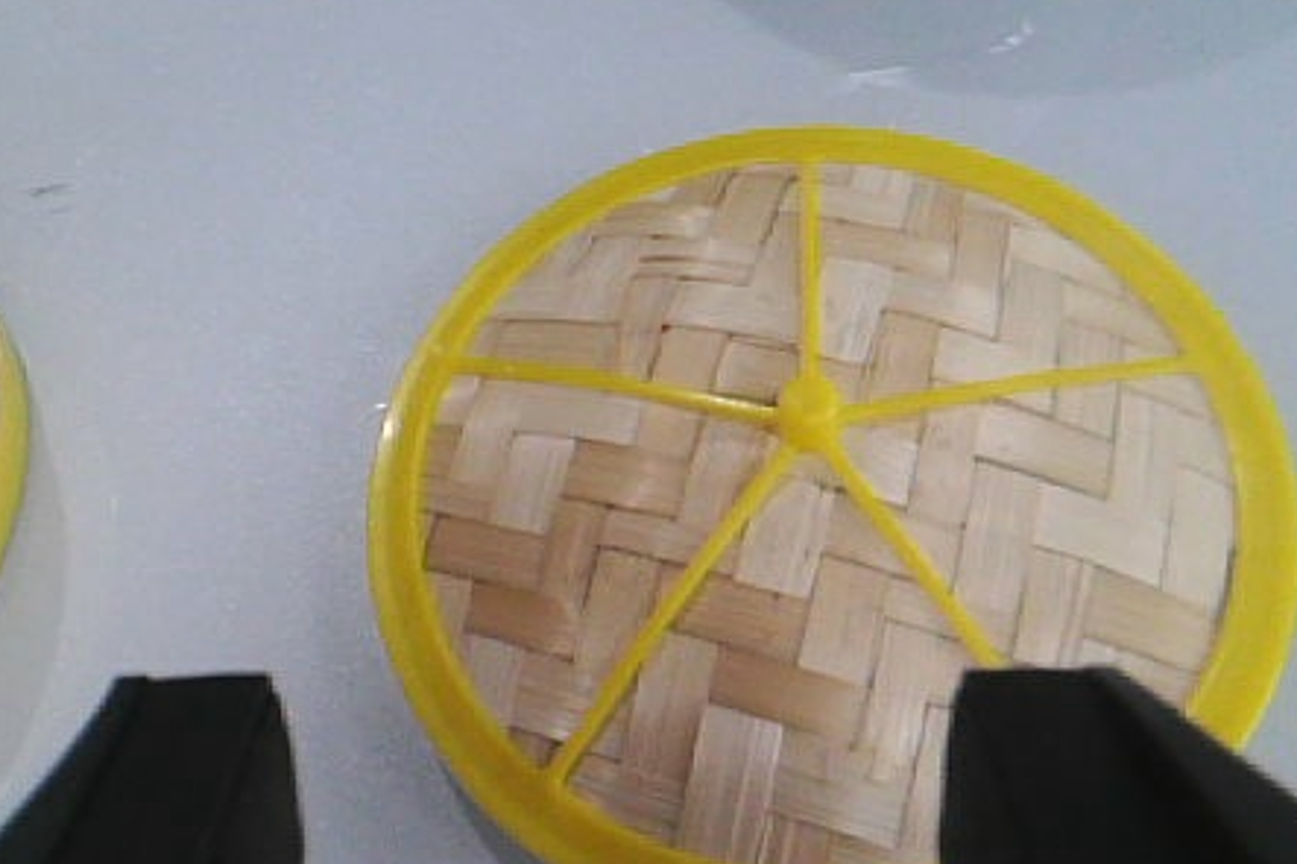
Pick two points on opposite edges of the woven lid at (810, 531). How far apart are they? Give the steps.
Physical span ≈ 21.7 cm
Endpoints: (459, 776), (1178, 276)
Span in pixels = √((1178 − 459)² + (776 − 276)²) = 876 px
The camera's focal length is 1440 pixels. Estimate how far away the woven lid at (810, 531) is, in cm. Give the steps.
Depth = focal length × physical span / span in pixels = 1440 × 21.7 / 876 = 35.7 cm
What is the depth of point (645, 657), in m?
0.323
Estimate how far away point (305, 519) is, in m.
0.387
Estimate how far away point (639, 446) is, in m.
0.345
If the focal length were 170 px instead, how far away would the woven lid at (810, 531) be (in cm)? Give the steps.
Depth = focal length × physical span / span in pixels = 170 × 21.7 / 876 = 4.2 cm
